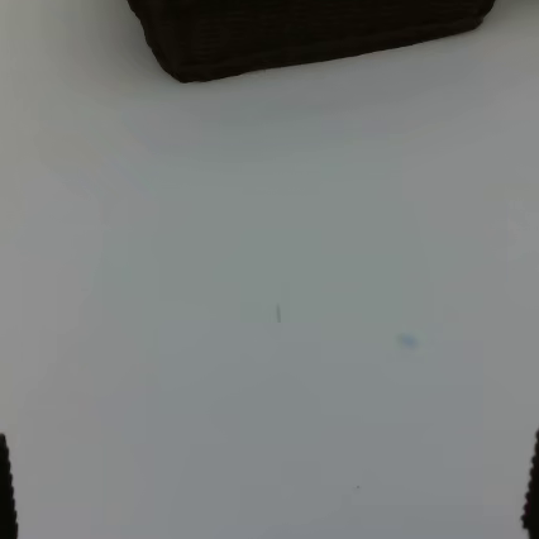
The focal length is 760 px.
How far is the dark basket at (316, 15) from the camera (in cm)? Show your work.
Real size ≈ 24.8 cm
Edges: (139, 20), (482, 20)
Size in pixels = 482 - 139 = 343 px
Depth = focal length × real size / size in pixels = 760 × 24.8 / 343 = 55.0 cm
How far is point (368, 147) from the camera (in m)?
0.512
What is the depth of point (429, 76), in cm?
54.9
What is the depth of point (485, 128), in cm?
52.0
